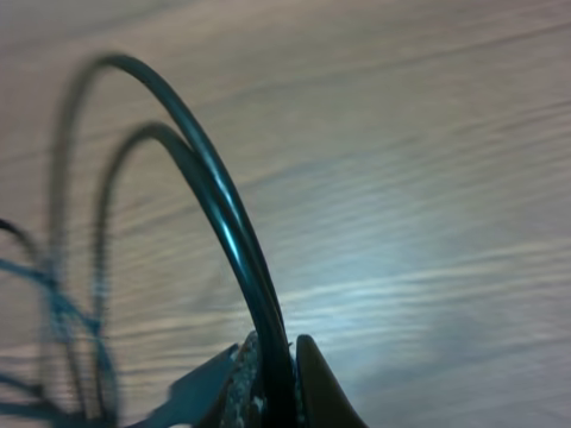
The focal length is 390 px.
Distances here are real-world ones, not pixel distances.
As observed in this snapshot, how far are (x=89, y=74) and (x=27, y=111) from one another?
0.276 feet

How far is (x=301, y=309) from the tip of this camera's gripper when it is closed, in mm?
230

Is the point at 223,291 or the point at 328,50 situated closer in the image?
the point at 223,291

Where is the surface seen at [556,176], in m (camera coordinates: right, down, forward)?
(0.229, -0.032, 0.321)

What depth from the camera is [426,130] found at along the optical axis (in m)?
0.356

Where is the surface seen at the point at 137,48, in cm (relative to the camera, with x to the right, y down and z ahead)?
(-17.7, -19.8, 46.0)

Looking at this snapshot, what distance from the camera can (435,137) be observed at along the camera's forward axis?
352mm

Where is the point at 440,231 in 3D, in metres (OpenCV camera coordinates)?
(0.131, 0.015, 0.322)

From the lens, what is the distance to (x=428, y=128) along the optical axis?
0.356 m

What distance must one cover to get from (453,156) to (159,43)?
0.354 metres

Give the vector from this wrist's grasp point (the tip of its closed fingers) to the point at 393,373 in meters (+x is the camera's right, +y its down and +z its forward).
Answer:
(0.081, 0.088, 0.197)

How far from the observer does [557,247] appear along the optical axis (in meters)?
0.301

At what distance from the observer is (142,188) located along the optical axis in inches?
15.35

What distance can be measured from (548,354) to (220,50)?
0.423 meters

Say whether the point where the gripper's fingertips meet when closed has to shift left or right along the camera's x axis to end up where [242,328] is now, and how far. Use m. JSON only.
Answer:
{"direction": "left", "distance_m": 0.038}

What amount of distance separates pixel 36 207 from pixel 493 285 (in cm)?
44.2

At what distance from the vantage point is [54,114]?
447 millimetres

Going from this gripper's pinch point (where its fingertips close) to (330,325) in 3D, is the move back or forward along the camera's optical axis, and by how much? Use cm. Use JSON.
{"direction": "forward", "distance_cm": 21.8}

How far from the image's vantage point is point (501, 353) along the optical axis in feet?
0.929

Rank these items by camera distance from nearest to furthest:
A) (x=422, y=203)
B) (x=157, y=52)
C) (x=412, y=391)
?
(x=412, y=391) < (x=422, y=203) < (x=157, y=52)

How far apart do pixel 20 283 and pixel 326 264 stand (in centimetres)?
29.7

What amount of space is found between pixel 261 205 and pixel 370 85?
6.46 inches

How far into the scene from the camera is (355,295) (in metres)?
0.317

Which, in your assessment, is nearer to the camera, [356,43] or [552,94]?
[552,94]

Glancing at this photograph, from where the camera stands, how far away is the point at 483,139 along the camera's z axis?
343 millimetres

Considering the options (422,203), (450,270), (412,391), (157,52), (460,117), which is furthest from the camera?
(157,52)

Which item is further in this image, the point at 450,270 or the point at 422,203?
the point at 422,203
